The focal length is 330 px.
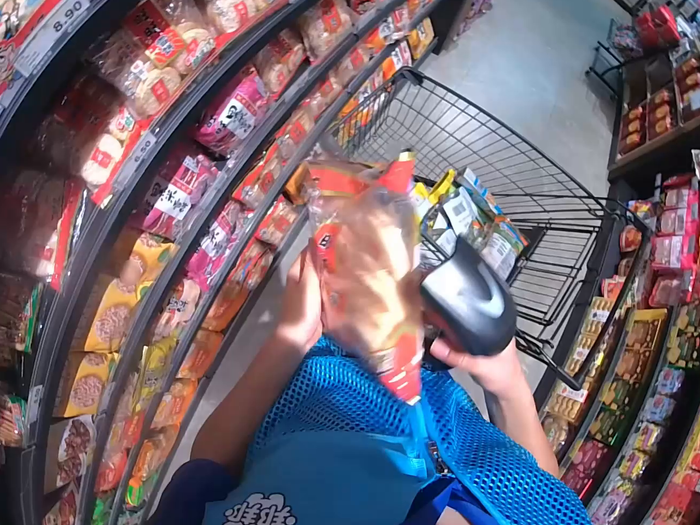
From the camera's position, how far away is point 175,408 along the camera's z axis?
3.415 ft

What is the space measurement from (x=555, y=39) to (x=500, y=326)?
2.551 meters

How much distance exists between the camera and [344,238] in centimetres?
30.9

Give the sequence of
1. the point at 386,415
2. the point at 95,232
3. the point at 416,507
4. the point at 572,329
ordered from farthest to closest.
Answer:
the point at 572,329 → the point at 95,232 → the point at 386,415 → the point at 416,507

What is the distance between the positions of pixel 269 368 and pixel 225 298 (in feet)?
2.803

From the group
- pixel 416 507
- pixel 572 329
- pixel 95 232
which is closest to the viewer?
pixel 416 507

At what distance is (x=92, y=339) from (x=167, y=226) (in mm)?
272

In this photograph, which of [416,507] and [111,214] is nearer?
[416,507]

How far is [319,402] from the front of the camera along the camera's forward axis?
0.340m

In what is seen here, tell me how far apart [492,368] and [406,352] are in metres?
0.082

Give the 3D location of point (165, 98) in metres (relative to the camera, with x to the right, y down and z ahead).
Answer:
(-0.261, -0.230, 0.366)

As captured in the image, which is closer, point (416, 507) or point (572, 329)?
point (416, 507)

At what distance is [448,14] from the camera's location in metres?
1.290

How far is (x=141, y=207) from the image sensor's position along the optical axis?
0.492 metres

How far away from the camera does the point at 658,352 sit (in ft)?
2.598

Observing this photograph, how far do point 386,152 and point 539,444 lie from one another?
97.6 centimetres

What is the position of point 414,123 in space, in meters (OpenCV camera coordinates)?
(0.207, -0.453, 0.992)

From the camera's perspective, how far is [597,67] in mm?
1530

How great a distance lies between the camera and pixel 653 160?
1.148 m

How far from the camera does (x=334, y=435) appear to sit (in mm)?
257

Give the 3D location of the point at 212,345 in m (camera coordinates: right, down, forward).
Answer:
(-0.538, 0.321, 1.176)

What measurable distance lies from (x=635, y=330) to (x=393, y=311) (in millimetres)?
1370

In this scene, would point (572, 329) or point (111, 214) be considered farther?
point (572, 329)
